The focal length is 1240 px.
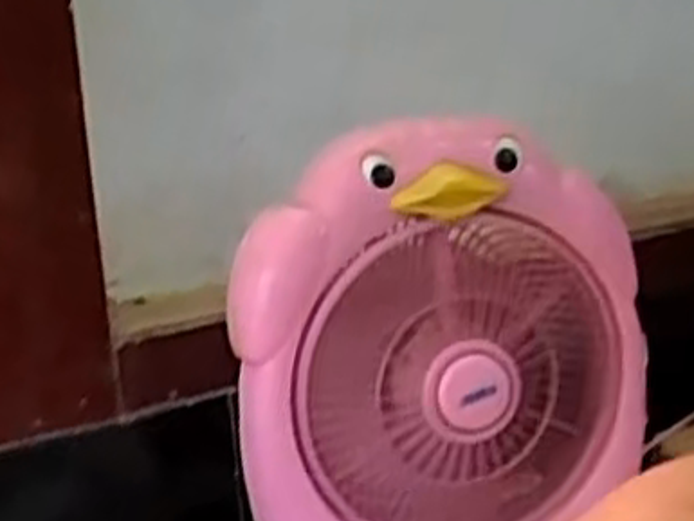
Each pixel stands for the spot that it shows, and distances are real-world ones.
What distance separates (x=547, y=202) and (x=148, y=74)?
14.40 inches

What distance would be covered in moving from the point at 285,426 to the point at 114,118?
1.132 ft

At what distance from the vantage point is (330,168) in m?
0.864

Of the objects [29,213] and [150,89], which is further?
[150,89]

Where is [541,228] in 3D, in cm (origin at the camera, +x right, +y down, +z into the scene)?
(14.0, -2.3, 89.8)

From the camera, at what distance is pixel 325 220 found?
876 mm

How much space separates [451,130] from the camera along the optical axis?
0.910m

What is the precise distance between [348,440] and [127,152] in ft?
1.203

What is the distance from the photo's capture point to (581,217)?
0.906m

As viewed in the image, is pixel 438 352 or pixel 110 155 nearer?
pixel 438 352

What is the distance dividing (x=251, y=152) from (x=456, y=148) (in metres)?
0.231

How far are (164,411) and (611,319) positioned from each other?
1.181ft

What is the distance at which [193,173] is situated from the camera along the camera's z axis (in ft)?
3.680

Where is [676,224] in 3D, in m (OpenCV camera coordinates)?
(0.313, -0.034, 1.190)

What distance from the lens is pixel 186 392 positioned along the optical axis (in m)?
1.009

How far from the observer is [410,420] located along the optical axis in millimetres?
888

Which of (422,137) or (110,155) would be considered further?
(110,155)

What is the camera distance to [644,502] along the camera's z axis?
0.293m

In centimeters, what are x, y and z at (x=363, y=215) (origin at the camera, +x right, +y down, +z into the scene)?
(1.1, -3.2, 87.9)

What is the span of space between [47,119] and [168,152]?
0.539ft

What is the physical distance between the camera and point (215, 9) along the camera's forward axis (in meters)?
1.018
